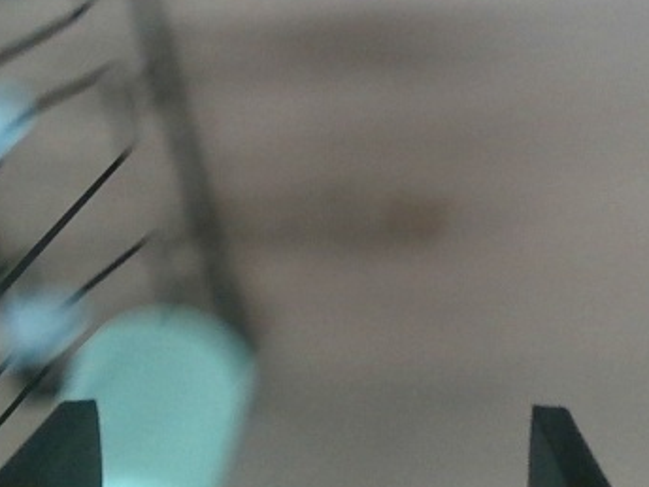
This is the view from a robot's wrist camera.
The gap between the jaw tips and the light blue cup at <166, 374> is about 0.140 m.
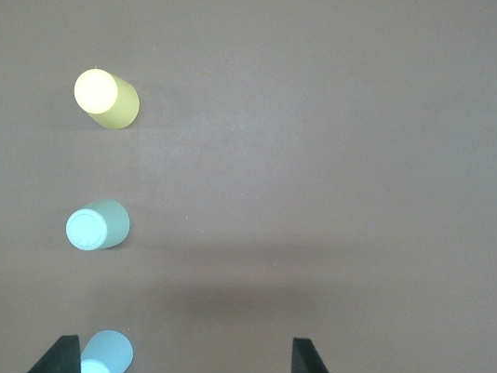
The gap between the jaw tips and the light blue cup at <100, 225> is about 0.343 m.
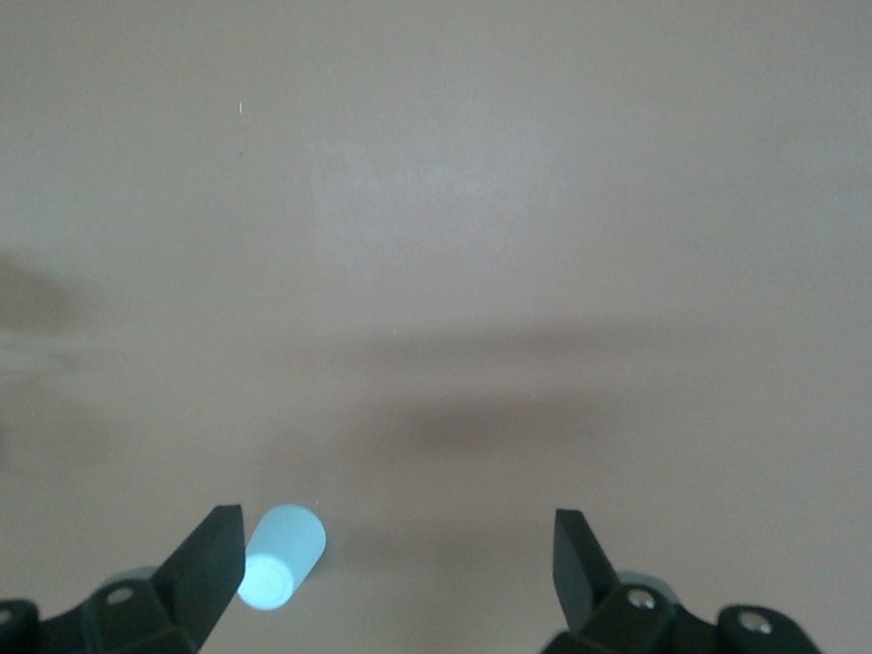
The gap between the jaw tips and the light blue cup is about 0.405 m.
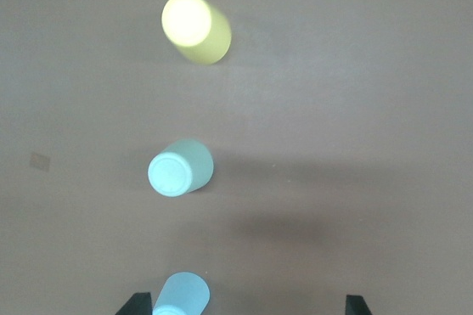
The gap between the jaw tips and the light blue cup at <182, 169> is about 0.267 m.
